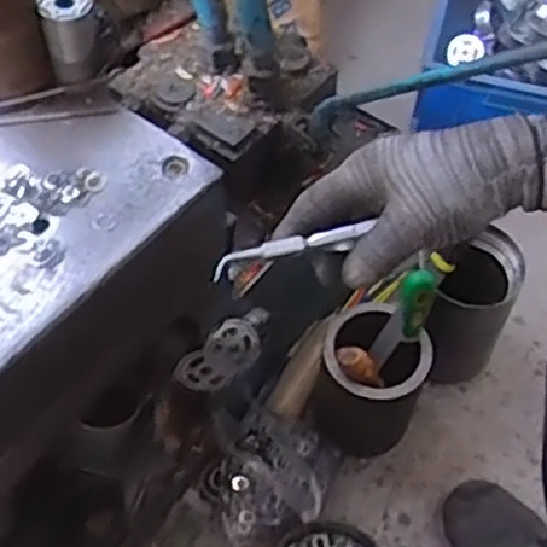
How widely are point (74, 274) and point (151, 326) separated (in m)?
0.250

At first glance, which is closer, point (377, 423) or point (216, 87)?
point (216, 87)

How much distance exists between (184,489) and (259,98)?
43.8cm

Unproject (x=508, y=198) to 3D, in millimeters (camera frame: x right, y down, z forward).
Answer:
(138, -44, 492)

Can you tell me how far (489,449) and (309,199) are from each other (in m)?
0.563

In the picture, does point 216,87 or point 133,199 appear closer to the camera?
point 133,199

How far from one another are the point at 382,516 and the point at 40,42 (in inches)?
23.60

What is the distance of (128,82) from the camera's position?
82.3 centimetres

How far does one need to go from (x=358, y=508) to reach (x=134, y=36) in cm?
54.6

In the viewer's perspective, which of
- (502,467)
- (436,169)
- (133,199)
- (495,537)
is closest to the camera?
(436,169)

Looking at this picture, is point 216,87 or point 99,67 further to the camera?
point 216,87

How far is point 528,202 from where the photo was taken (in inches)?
19.77

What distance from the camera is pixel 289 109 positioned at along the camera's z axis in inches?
31.90

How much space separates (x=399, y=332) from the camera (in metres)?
0.893

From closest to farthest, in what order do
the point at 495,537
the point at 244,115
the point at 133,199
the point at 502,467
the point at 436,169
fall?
the point at 436,169, the point at 133,199, the point at 244,115, the point at 495,537, the point at 502,467

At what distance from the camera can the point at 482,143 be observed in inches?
19.30

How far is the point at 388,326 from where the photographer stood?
0.907m

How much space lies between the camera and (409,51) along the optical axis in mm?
1316

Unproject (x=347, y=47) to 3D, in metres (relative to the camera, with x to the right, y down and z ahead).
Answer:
(0.119, -0.364, 1.367)

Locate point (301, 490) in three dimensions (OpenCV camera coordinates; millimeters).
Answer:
(29, 220, 883)

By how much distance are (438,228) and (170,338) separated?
416mm

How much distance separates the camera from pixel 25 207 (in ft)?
2.007

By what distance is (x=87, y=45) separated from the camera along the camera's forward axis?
0.659 metres
